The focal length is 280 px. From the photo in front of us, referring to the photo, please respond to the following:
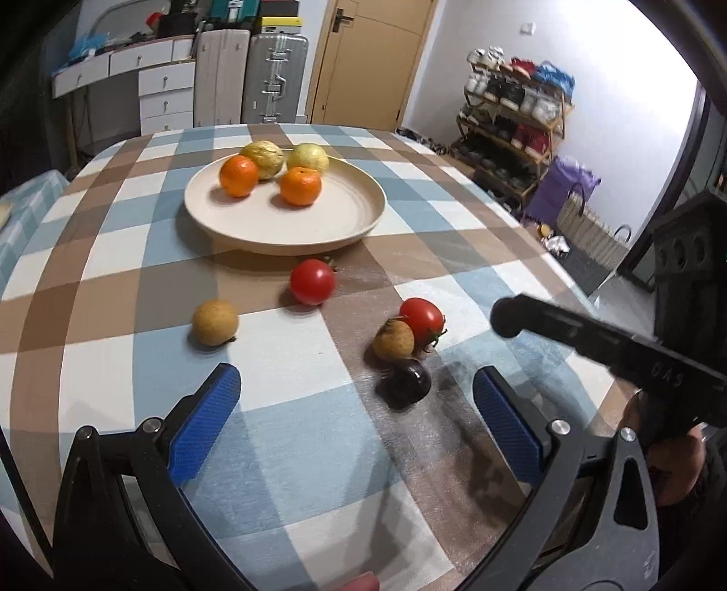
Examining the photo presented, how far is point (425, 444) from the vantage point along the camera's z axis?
13.7cm

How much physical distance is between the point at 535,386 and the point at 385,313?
0.14m

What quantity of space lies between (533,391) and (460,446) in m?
0.09

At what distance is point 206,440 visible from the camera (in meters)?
0.08

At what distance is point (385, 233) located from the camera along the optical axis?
0.897 ft

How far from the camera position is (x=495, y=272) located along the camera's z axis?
275mm

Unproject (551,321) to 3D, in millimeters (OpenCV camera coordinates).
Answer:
(101, 19, 118)

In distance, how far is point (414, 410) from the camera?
152 millimetres

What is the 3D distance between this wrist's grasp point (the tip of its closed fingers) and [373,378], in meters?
0.04

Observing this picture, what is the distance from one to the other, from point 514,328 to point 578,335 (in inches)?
1.59

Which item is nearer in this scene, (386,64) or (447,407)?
(447,407)

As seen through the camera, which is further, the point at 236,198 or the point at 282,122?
the point at 282,122

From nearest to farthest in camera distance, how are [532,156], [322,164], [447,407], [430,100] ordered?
[447,407] < [322,164] < [532,156] < [430,100]

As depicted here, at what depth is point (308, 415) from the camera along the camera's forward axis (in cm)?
13.7

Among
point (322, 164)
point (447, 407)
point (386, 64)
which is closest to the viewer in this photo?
point (447, 407)

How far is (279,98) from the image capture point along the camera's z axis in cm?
135.5

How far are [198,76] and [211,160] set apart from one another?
1.39m

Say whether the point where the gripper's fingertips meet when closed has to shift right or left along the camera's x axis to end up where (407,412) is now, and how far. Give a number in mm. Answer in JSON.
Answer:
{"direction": "right", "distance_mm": 30}

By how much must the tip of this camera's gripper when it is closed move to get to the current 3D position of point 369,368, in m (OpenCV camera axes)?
(0.008, 0.016, 0.036)

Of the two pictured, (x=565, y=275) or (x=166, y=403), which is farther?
(x=565, y=275)

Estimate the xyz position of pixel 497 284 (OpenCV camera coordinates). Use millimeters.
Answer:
(143, 0, 259)

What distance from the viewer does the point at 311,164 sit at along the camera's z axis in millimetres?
276

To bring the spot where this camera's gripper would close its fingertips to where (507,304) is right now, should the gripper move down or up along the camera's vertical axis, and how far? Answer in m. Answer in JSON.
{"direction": "up", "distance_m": 0.024}

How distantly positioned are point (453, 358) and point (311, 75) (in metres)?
2.32

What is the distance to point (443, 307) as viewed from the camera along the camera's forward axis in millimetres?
219

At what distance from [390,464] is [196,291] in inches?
6.58

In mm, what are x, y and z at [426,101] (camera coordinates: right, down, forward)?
(635, -1653, 2072)
